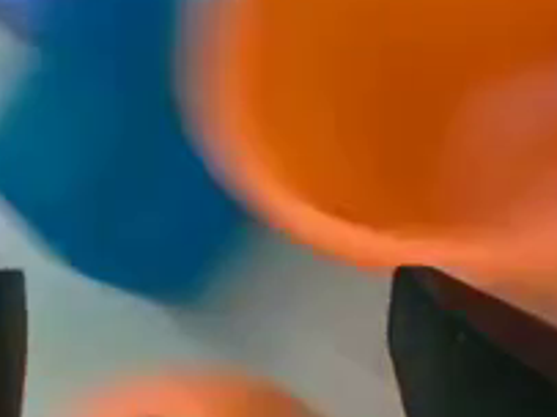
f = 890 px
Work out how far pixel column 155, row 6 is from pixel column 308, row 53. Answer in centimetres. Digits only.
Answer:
17
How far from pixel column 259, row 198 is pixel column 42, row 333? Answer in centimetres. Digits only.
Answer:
23
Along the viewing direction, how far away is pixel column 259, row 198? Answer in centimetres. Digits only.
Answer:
24
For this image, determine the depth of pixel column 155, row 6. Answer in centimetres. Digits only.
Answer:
44
